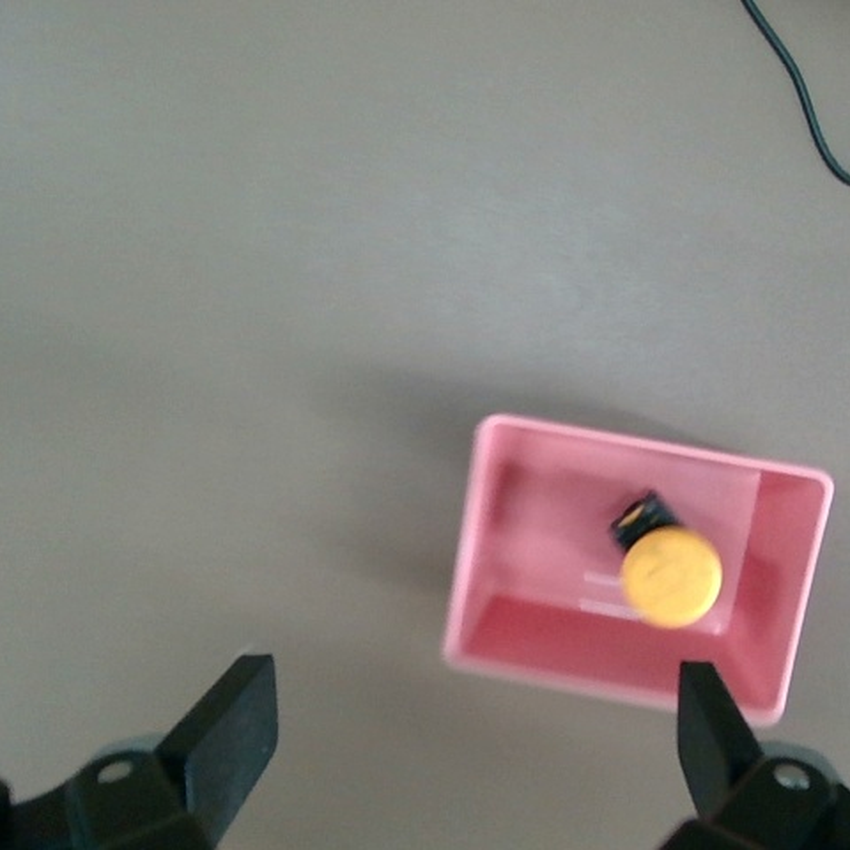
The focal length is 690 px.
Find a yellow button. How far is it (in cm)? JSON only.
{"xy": [672, 571], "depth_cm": 27.0}
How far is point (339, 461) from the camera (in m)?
0.358
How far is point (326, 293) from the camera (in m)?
0.349
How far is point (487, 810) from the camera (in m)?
0.375
